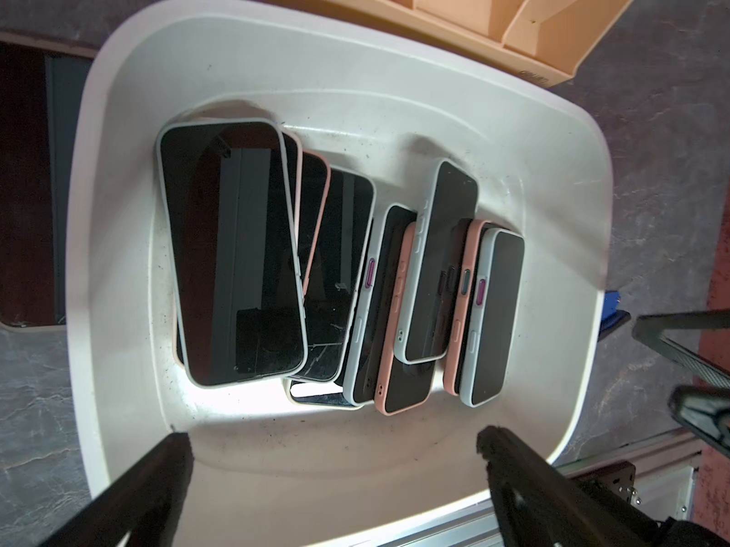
the spot at (656,58) observed depth (cm) = 39.9
measured depth of the spot at (681,167) (cm) = 45.1
the spot at (231,315) range from camera (cm) = 18.4
true distance the spot at (117,276) to the spot at (656,58) (cm) = 59.0
distance between the spot at (231,315) and the spot at (386,216) (cm) = 12.5
